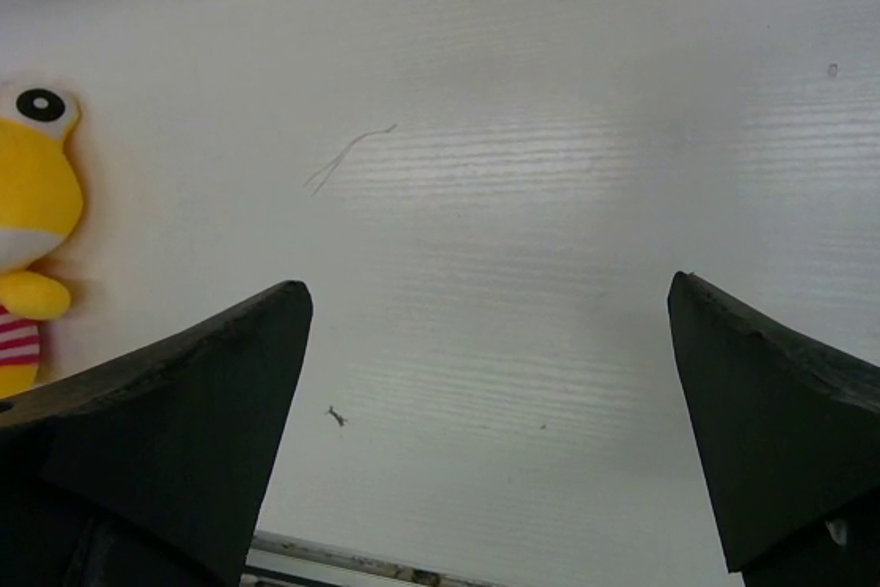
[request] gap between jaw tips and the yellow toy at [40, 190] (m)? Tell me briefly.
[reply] 0.354 m in a straight line.
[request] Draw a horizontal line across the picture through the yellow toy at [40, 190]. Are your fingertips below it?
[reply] Yes.
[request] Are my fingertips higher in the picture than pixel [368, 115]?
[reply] No.
